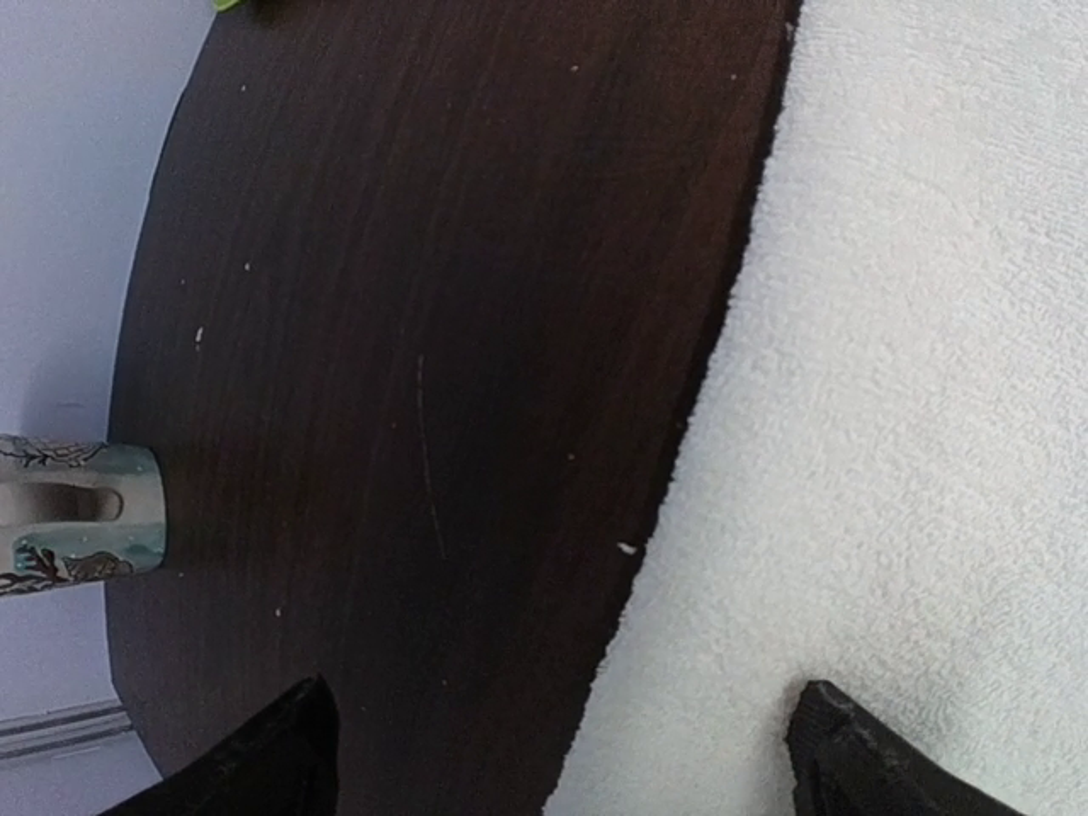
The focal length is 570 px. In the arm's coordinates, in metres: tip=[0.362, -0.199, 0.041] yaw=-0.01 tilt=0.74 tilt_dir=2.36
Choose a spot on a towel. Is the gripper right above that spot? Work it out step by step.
Towel: at (874, 519)
Going straight down, the gripper lands at: (631, 677)
Gap right in the picture ≈ 0.049 m
Gap up in the picture ≈ 0.036 m
Picture right, in the arm's axes = (cos(yaw), sin(yaw)) = (cos(-0.01), sin(-0.01)) = (1.000, -0.010)
Picture up, in the arm's axes = (-sin(yaw), cos(yaw)) = (0.010, 1.000)
Move = gap right × picture right + gap up × picture up = 0.049 × (1.000, -0.010) + 0.036 × (0.010, 1.000) = (0.049, 0.036) m
Goal = tip + move = (0.362, -0.199) + (0.049, 0.036) = (0.411, -0.163) m
Length of the move = √(0.049² + 0.036²) = 0.061 m
Lined up (within 0.02 m)? 0.061 ≥ 0.02, so no
